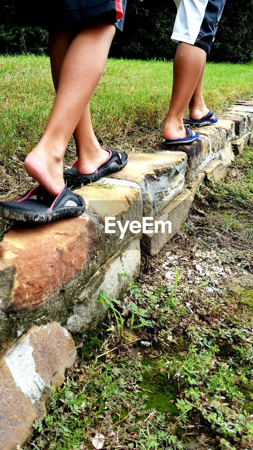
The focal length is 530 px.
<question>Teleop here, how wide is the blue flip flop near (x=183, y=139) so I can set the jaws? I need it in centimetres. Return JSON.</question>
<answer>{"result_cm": 7.7}</answer>
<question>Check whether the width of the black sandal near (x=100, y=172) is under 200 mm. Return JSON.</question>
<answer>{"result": true}</answer>
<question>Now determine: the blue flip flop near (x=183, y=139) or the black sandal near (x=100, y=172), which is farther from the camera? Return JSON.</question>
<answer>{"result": "blue flip flop"}</answer>
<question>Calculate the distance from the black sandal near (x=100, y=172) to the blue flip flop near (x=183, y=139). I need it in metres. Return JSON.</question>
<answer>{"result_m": 0.589}</answer>
